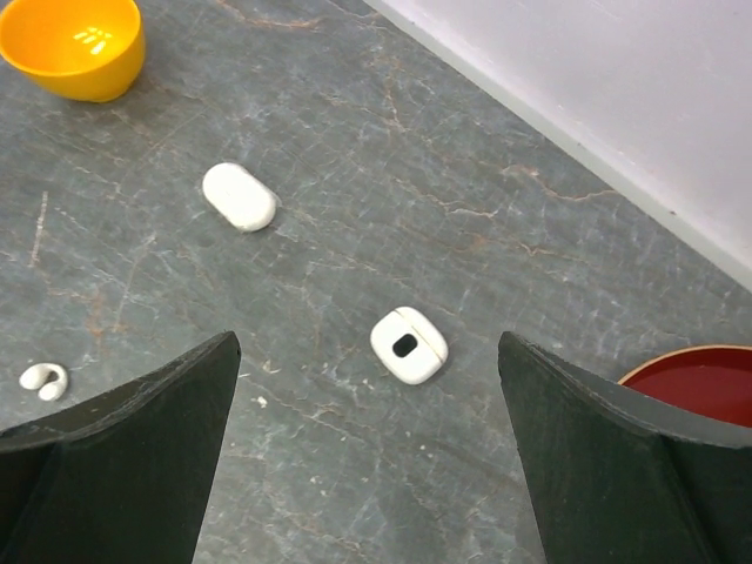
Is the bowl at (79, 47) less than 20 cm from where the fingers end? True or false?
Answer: false
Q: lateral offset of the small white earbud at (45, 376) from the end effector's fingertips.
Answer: left by 22.4 cm
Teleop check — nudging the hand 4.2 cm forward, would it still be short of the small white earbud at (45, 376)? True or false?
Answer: true
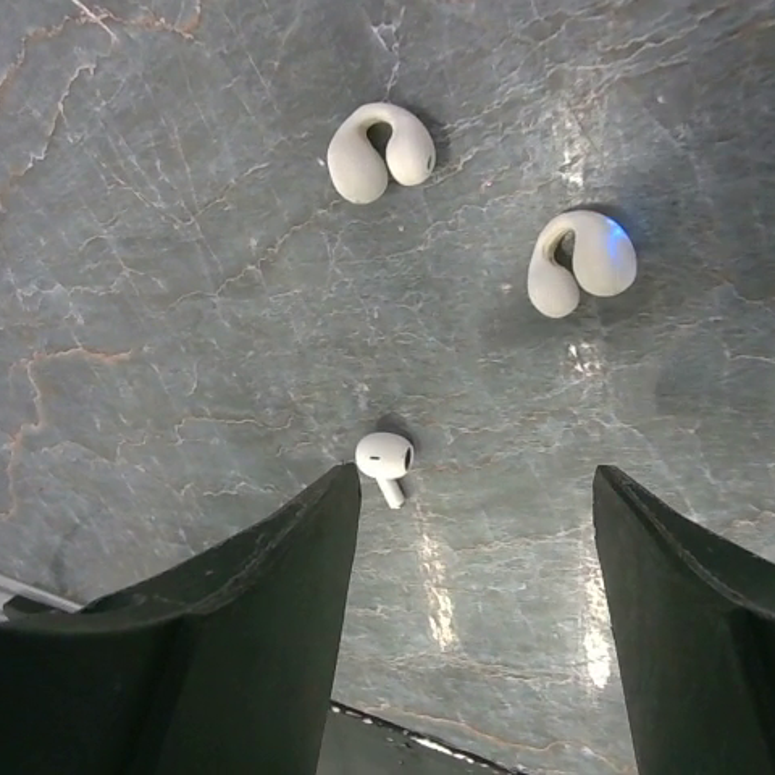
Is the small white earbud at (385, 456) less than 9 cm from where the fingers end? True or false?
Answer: true
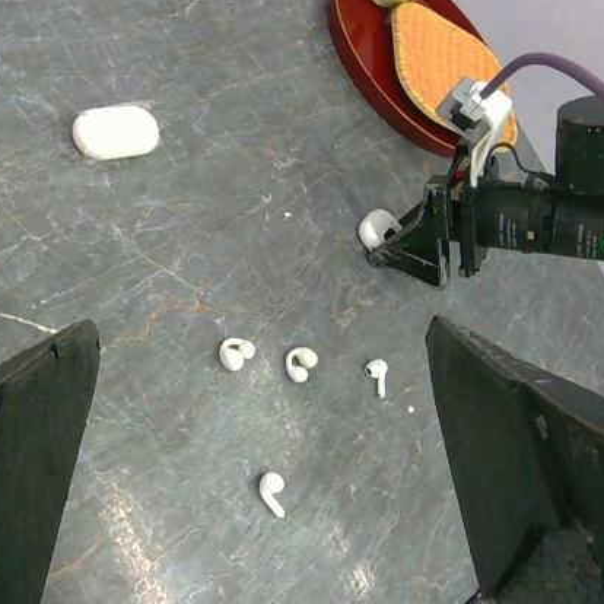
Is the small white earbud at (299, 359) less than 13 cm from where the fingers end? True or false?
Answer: false
